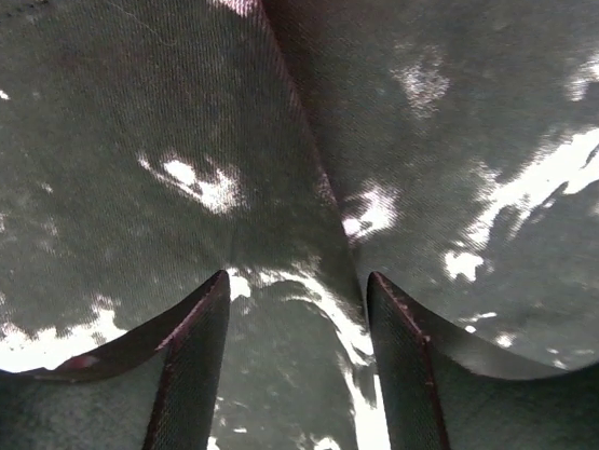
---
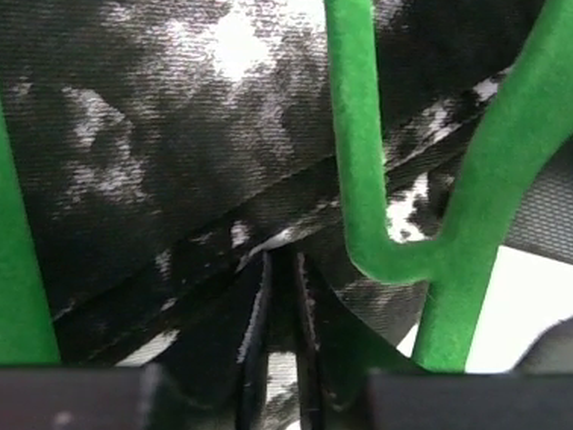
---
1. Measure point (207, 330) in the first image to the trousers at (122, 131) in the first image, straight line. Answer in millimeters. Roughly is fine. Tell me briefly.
About 69mm, straight-line.
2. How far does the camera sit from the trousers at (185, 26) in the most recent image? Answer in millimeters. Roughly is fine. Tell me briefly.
Looks like 114mm.
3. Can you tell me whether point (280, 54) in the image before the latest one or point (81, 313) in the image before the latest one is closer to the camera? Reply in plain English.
Should be point (280, 54) in the image before the latest one.
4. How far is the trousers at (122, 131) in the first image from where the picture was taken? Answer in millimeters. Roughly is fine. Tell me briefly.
Roughly 129mm.
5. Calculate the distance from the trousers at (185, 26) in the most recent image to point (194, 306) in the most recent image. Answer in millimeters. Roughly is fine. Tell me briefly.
Just about 60mm.
